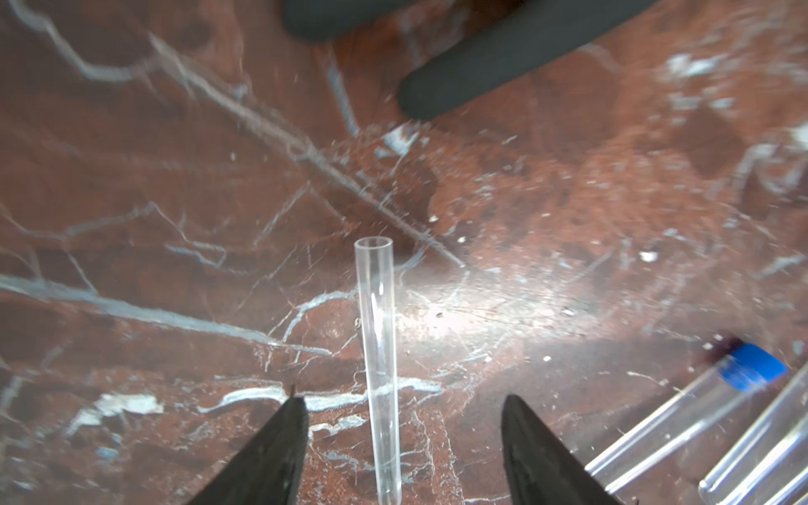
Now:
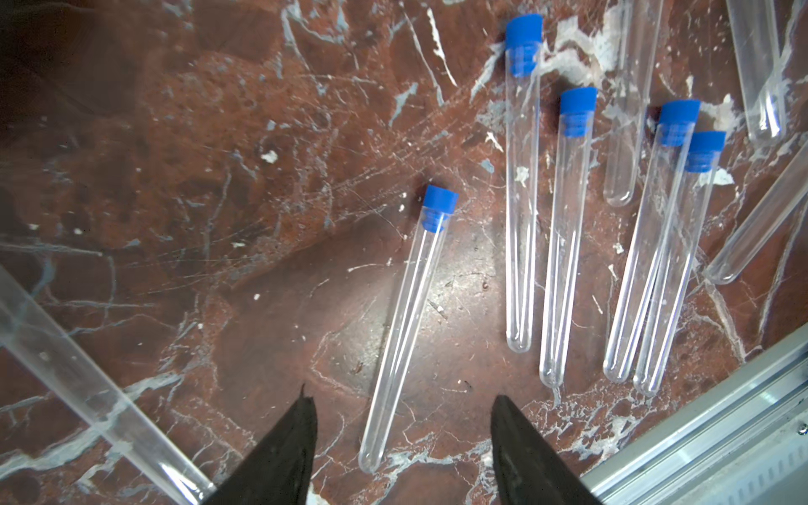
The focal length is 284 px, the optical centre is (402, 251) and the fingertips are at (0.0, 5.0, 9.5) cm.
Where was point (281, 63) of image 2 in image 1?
[720, 187]
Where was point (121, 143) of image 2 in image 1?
[550, 187]
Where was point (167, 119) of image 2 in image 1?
[599, 186]
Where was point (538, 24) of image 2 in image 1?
out of view
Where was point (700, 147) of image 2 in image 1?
out of view
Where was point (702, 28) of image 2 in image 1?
out of view
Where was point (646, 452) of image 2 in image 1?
out of view
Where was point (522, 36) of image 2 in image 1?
out of view
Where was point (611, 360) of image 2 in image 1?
out of view
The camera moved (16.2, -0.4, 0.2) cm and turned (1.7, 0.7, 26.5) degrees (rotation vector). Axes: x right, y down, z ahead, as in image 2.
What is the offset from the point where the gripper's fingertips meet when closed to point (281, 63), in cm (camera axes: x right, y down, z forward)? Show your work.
Match in image 1: (720, 187)
Lens distortion: small
Corrected for the turn = (720, 187) rotated by (-1.7, -0.7, -26.5) degrees = (650, 66)
Shift in x = 650 − 281 = 369 px
Pixels from centre = 650 − 402 = 248 px
Depth = (focal length × move right − pixels from centre × move ahead) / shift = (284 × 16.2 − 248 × 0.2) / 369 = (4600.8 − 49.6) / 369 = 4551.2 / 369 = 12.3 cm
Right of the camera ≈ -5.3 cm
Down from the camera ≈ -7.6 cm
Offset = (right, down, depth) − fingertips = (-5.3, -7.6, 12.3) − (0.0, 5.0, 9.5) = (-5.3, -12.6, 2.8) cm
Between the fingers? no
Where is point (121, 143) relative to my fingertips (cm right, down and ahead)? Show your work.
Match in image 1: (550, 187)
Lens distortion: small
Corrected for the turn = (550, 187) rotated by (-1.7, -0.7, -26.5) degrees = (503, 138)
Shift in x = 503 − 121 = 382 px
Pixels from centre = 503 − 402 = 101 px
Depth = (focal length × move right − pixels from centre × move ahead) / shift = (284 × 16.2 − 101 × 0.2) / 382 = (4600.8 − 20.2) / 382 = 4580.6 / 382 = 12.0 cm
Right of the camera ≈ -11.9 cm
Down from the camera ≈ -4.3 cm
Offset = (right, down, depth) − fingertips = (-11.9, -4.3, 12.0) − (0.0, 5.0, 9.5) = (-11.9, -9.3, 2.5) cm
Between the fingers? no
